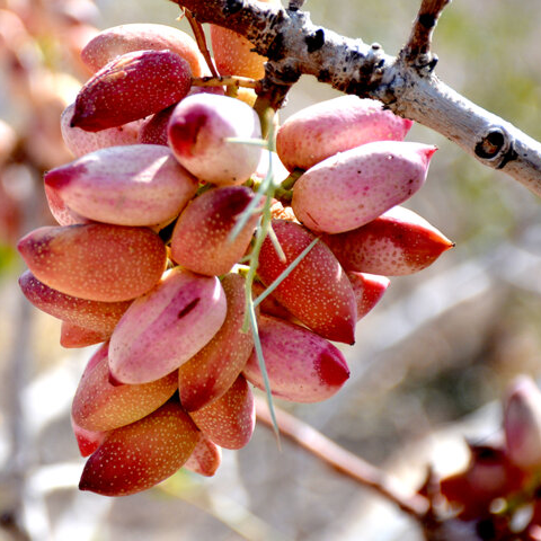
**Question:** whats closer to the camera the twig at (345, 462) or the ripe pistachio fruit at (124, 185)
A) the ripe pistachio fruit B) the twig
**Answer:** A) the ripe pistachio fruit

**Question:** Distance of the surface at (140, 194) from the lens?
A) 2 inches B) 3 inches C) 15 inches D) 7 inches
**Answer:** D) 7 inches

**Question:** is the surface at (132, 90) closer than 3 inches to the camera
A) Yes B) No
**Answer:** B) No

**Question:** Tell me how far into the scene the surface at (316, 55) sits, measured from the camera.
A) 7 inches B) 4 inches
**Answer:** A) 7 inches

